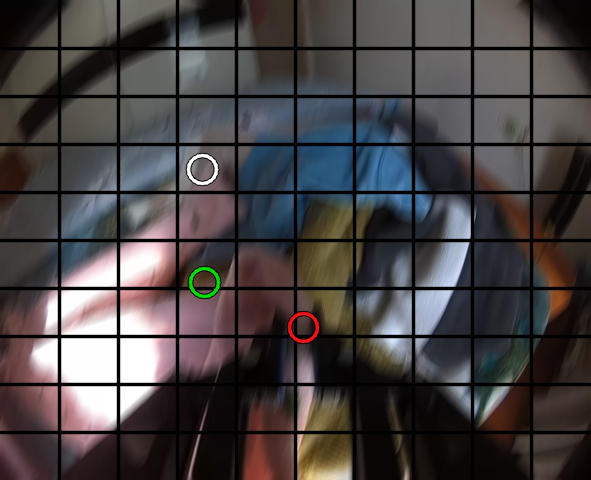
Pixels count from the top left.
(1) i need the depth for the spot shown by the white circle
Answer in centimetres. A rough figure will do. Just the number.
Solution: 41
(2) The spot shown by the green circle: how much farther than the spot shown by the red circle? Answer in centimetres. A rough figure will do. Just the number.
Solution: 13
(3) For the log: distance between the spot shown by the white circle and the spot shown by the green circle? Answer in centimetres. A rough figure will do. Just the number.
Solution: 27
